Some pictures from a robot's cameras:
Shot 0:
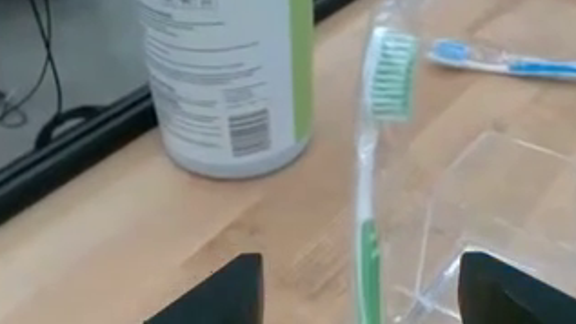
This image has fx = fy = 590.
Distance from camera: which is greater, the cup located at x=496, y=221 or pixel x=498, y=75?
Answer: pixel x=498, y=75
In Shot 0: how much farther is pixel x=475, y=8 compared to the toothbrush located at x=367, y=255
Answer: 35.1 centimetres
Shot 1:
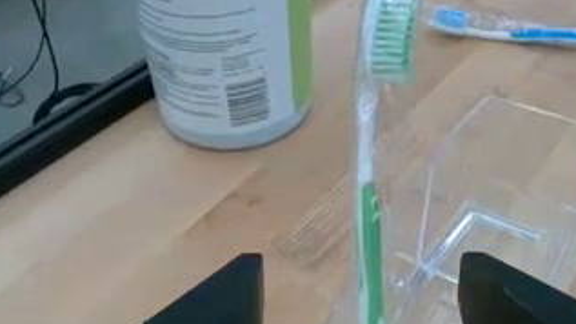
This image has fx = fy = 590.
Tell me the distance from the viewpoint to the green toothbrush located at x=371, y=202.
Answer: 20.1 centimetres
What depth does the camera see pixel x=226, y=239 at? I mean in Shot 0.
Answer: 35.2 centimetres
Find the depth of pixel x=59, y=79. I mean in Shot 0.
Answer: 205.5 centimetres
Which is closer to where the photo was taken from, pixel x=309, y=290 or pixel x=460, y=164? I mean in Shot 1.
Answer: pixel x=309, y=290
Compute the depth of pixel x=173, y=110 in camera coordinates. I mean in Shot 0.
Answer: 36.3 centimetres
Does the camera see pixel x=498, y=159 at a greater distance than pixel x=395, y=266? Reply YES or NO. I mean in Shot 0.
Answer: YES
